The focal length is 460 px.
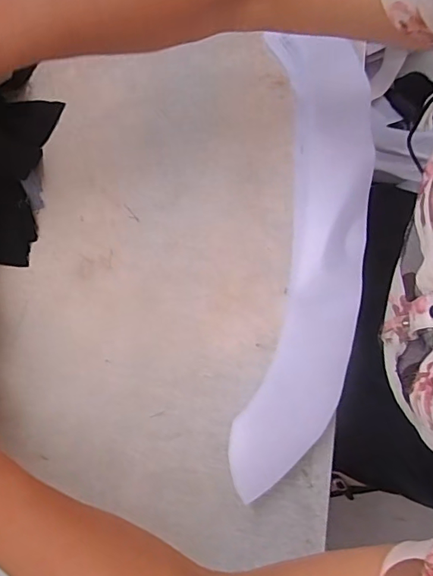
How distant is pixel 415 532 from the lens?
2.458 ft

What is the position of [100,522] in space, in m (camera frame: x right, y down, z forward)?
(-0.072, 0.145, 0.285)

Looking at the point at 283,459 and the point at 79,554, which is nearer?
the point at 79,554

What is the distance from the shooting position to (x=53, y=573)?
259 millimetres

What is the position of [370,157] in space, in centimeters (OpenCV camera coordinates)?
(13.7, -11.7, 41.3)

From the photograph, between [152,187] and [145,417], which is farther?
[152,187]

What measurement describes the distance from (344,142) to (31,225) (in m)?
0.289

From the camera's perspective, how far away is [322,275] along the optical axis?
0.395m

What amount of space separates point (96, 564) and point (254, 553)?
0.490 ft

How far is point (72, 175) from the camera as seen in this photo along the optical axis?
1.388 ft

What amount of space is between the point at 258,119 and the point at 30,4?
0.217 meters

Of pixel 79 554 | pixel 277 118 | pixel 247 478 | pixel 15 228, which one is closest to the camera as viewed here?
pixel 79 554

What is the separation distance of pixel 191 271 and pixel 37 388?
6.34 inches

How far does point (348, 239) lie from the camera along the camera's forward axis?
402mm

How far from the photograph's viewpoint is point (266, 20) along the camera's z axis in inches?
12.66

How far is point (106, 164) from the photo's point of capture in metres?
0.429

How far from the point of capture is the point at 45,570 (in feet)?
0.855

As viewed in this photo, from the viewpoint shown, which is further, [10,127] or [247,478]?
[10,127]

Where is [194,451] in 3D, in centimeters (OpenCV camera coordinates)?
(-1.8, 13.3, 37.5)

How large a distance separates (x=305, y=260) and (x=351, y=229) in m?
0.049

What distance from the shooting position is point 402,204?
0.586 metres

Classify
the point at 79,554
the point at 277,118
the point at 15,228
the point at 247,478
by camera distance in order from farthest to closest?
1. the point at 277,118
2. the point at 15,228
3. the point at 247,478
4. the point at 79,554

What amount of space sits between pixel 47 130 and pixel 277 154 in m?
0.215
